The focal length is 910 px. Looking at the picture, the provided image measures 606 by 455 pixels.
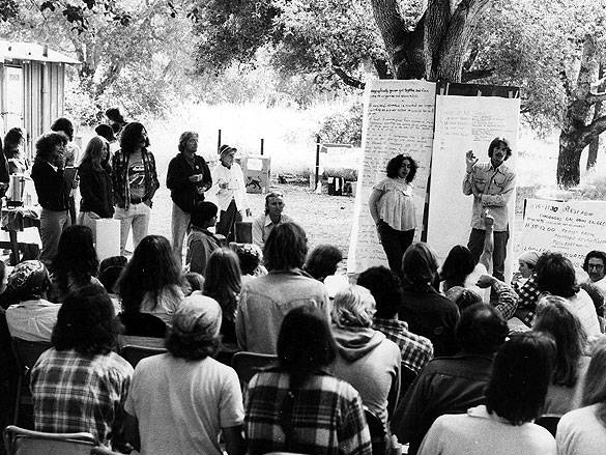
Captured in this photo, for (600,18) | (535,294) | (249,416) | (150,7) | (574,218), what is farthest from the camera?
(150,7)

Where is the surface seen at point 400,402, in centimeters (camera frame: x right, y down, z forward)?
(44, 78, 409)

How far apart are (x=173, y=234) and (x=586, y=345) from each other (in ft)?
19.4

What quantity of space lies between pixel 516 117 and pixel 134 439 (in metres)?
6.71

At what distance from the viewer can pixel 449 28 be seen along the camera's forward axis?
10081mm

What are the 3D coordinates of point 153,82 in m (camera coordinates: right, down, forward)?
(-4.74, -4.60, 29.01)

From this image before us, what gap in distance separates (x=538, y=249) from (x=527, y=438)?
20.0 feet

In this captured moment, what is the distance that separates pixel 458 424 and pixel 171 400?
1138 millimetres

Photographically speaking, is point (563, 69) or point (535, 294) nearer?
point (535, 294)

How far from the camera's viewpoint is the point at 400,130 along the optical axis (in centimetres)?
970

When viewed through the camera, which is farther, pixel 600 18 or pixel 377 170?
pixel 600 18

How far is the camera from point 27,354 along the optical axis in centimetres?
464

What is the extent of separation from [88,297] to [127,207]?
17.0ft

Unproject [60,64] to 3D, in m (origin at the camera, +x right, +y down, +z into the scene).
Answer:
(-4.99, -3.35, 18.81)

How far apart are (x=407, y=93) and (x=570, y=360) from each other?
601cm

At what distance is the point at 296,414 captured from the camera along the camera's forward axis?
11.1 ft

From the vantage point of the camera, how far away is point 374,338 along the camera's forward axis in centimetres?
407

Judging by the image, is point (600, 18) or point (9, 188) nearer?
point (9, 188)

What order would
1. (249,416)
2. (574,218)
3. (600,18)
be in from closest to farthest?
1. (249,416)
2. (574,218)
3. (600,18)

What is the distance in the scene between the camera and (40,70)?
18.4 metres

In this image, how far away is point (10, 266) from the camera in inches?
378

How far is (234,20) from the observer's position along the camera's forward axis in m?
16.9

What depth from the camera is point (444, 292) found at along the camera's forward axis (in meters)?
6.04
